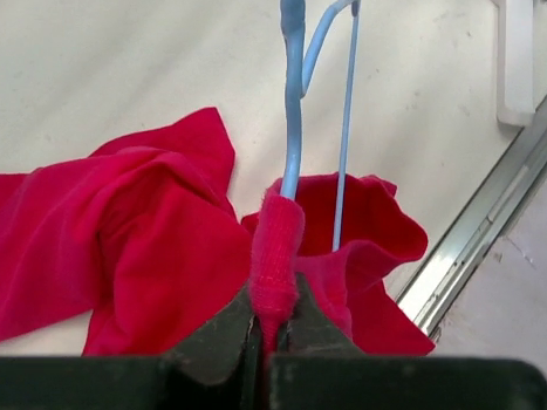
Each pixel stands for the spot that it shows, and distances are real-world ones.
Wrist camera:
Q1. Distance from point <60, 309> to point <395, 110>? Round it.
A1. 14 inches or so.

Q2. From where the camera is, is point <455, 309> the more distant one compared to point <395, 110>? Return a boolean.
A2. false

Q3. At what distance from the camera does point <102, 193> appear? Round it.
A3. Roughly 13 inches from the viewpoint.

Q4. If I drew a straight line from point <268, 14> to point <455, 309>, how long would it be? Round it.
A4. I get 14 inches.

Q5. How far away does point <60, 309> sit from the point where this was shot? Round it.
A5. Approximately 15 inches.

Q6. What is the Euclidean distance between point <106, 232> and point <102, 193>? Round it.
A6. I get 1 inch.

